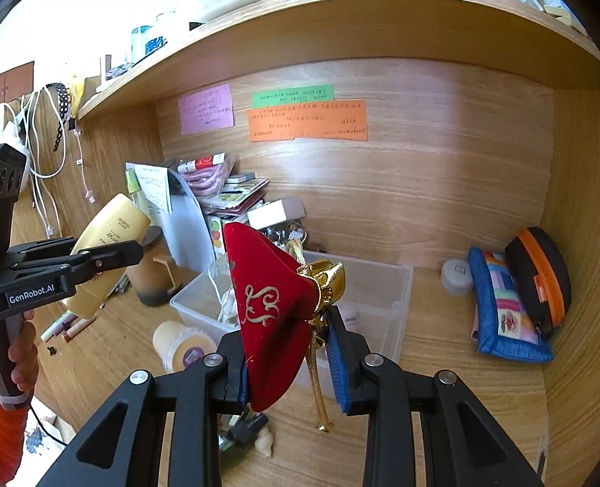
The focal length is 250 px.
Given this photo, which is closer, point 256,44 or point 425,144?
point 256,44

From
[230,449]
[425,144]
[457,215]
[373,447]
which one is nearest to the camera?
[373,447]

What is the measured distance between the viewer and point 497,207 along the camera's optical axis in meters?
0.292

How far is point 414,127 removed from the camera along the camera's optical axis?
0.302 meters

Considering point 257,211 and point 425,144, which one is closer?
point 425,144

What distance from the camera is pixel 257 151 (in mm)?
423

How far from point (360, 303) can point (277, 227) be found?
184 millimetres

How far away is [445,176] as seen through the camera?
12.42 inches

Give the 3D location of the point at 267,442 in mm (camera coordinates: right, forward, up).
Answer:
(-29, 173, -185)

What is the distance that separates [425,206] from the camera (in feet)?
1.152

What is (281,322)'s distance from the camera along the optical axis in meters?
0.081

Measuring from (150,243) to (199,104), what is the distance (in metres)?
0.297

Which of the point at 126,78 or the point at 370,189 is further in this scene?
the point at 370,189

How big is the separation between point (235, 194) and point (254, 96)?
17.9 centimetres

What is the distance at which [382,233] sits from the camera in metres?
0.403

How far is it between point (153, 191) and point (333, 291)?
367 mm

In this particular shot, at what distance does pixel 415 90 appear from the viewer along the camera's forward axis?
27.2cm

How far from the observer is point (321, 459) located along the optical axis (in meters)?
0.160

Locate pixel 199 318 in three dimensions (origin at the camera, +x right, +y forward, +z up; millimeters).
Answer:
(-107, 239, -80)

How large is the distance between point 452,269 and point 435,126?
0.722ft

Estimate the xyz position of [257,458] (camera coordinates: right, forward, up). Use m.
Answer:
(-0.037, 0.162, -0.200)

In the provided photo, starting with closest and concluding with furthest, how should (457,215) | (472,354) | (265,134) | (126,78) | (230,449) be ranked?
(230,449)
(126,78)
(472,354)
(457,215)
(265,134)

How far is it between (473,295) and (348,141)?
31.8cm
